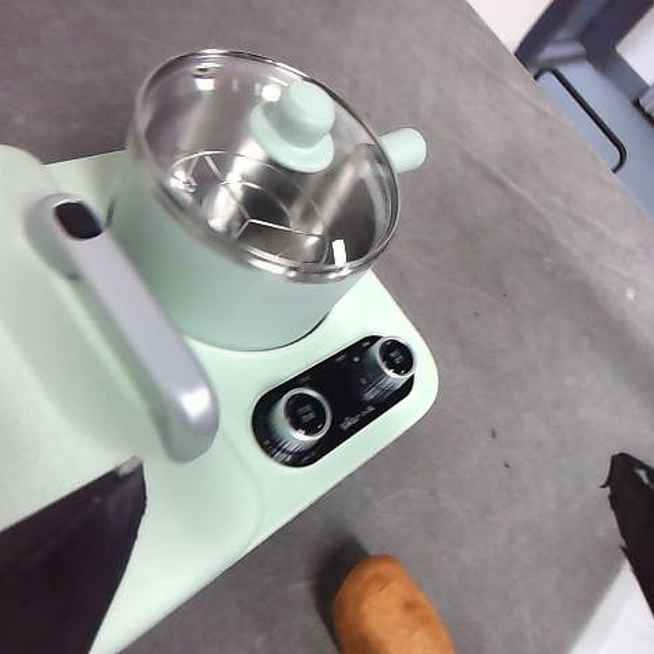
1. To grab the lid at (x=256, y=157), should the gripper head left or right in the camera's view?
Left.
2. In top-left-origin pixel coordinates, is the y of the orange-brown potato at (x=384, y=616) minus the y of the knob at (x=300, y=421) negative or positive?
Positive.
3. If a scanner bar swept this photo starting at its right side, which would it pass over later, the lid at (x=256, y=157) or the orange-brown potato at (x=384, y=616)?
The lid.
